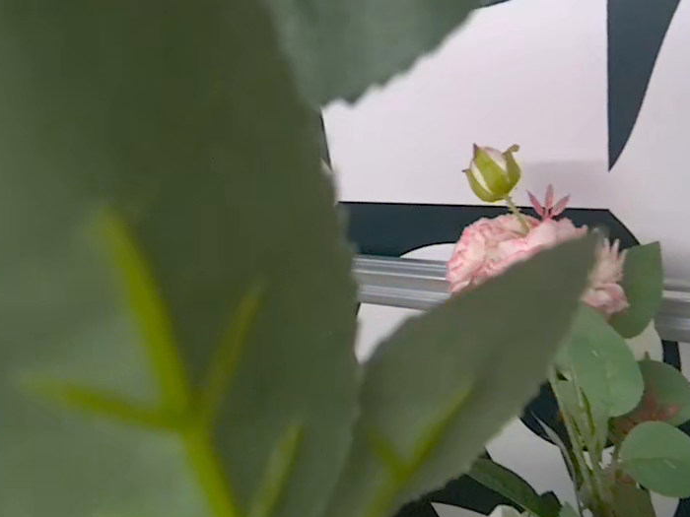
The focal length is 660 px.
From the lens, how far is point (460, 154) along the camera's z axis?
508 mm

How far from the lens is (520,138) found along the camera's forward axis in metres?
0.478

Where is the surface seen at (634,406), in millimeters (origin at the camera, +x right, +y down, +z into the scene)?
(121, 57, 279)

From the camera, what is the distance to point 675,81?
1.326ft

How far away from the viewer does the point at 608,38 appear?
16.37 inches

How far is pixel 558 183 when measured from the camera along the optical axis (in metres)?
0.474

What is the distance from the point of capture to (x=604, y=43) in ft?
1.373

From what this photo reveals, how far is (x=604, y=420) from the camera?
11.25 inches

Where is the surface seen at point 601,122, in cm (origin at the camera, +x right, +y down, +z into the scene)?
(17.2, -8.6, 44.0)

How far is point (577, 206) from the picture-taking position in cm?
47.3

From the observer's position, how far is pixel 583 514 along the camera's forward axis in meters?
0.331
